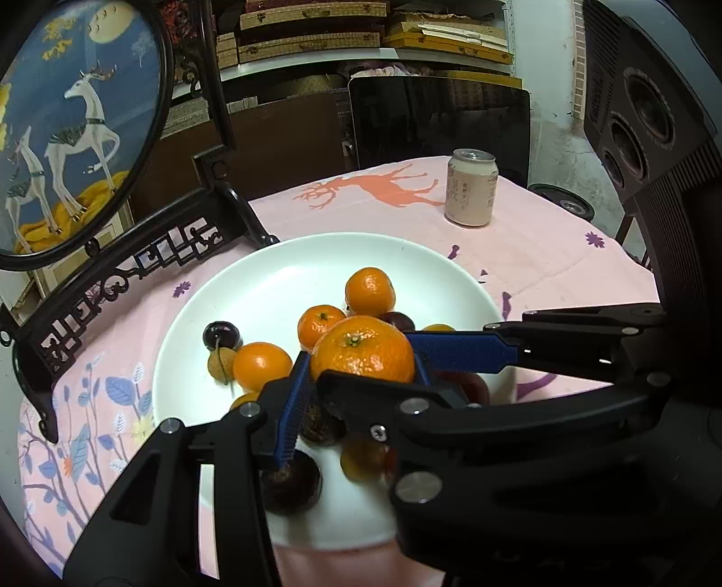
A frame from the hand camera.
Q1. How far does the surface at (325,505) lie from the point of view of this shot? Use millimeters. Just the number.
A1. 117

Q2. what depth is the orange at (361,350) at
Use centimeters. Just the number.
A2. 10.6

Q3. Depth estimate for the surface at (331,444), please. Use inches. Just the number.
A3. 5.6

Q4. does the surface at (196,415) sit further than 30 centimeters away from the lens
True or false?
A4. False

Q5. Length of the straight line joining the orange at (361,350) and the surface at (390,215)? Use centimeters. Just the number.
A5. 28.4

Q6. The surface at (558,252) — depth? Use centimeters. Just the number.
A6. 27.7

